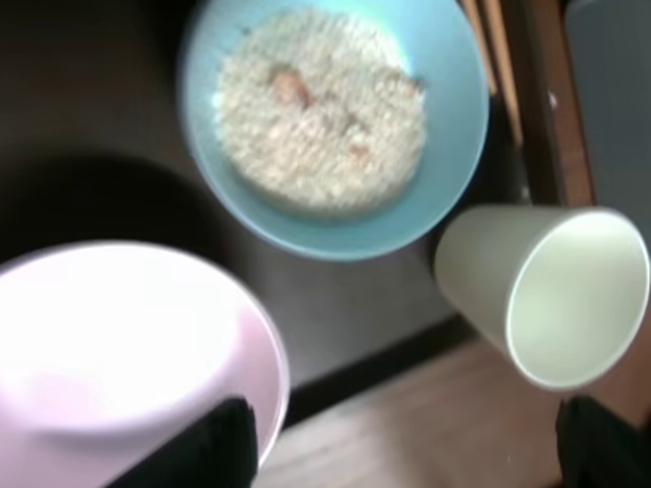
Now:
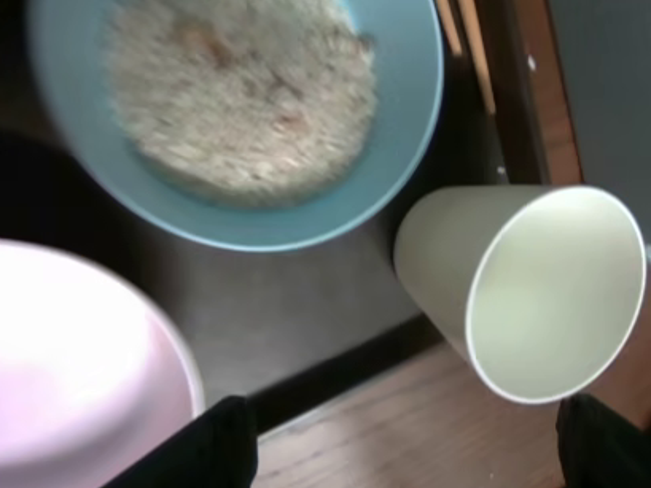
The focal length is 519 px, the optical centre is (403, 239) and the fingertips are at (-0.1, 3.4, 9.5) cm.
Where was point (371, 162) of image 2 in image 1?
[423, 186]
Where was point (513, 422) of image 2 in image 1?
[528, 414]
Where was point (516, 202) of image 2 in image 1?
[546, 226]
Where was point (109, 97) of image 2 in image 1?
[219, 131]
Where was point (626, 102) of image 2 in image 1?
[634, 136]
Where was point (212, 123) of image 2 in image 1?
[297, 151]
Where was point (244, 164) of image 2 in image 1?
[321, 186]
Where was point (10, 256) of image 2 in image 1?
[145, 258]
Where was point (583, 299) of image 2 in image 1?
[596, 306]
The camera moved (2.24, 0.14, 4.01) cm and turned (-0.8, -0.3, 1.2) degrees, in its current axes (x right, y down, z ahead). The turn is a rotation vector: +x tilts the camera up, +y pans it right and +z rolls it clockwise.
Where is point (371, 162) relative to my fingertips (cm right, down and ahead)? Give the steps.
Match in image 1: (423, 186)
Lens distortion: small
With the camera's turn undone = (423, 186) rotated by (0.8, 0.3, -1.2) degrees = (425, 178)
Parallax in x = 425 − 371 = 54 px
Pixels from centre = 425 − 403 = 22 px
Depth = (focal length × move right − pixels from centre × move ahead) ÷ parallax = (519 × 2.24 − 22 × 4.01) ÷ 54 = (1162.56 − 88.22) ÷ 54 = 1074.34 ÷ 54 = 19.9 cm
Right of the camera = (x − centre x) × depth ÷ focal length = (371 − 403) × 19.9 ÷ 519 = -1.2 cm
Down from the camera = (y − centre y) × depth ÷ focal length = (162 − 239) × 19.9 ÷ 519 = -3.0 cm
Offset = (right, down, depth) − fingertips = (-1.2, -3.0, 19.9) − (-0.1, 3.4, 9.5) = (-1.1, -6.4, 10.4) cm
Is that point where the fingertips would close? no
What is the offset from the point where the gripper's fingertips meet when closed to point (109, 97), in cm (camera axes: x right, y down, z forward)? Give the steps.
Match in image 1: (219, 131)
Lens distortion: small
With the camera's turn undone = (219, 131) rotated by (0.8, 0.3, -1.2) degrees = (219, 127)
Parallax in x = 219 − 109 = 110 px
Pixels from centre = 219 − 403 = -184 px
Depth = (focal length × move right − pixels from centre × move ahead) ÷ parallax = (519 × 2.24 − (-184) × 4.01) ÷ 110 = (1162.56 − (-737.84)) ÷ 110 = 1900.4 ÷ 110 = 17.3 cm
Right of the camera = (x − centre x) × depth ÷ focal length = (109 − 403) × 17.3 ÷ 519 = -9.8 cm
Down from the camera = (y − centre y) × depth ÷ focal length = (97 − 239) × 17.3 ÷ 519 = -4.7 cm
Offset = (right, down, depth) − fingertips = (-9.8, -4.7, 17.3) − (-0.1, 3.4, 9.5) = (-9.7, -8.1, 7.8) cm
Is that point where the fingertips would close? no
